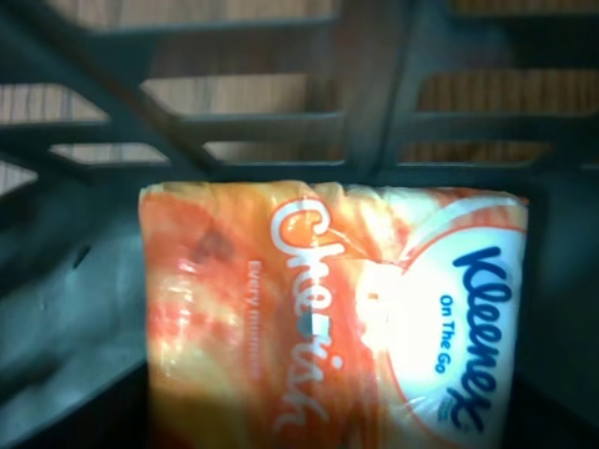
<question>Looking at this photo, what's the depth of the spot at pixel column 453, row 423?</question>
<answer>about 6.2 centimetres</answer>
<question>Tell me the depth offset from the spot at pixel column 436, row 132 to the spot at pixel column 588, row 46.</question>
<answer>about -2.4 centimetres</answer>
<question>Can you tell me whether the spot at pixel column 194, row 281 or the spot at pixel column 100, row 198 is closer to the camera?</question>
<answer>the spot at pixel column 194, row 281</answer>
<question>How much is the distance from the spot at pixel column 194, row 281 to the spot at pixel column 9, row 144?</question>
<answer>about 4.0 centimetres</answer>
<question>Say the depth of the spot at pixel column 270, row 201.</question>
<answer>about 6.9 centimetres</answer>
